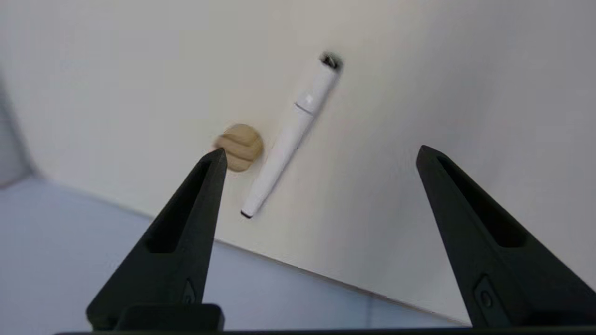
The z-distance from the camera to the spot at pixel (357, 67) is 0.196 metres.
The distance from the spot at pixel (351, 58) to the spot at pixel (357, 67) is 0.007 metres.
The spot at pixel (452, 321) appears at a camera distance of 0.277 metres.
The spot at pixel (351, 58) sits 0.195 metres from the camera.
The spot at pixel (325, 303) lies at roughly 0.285 metres from the camera.
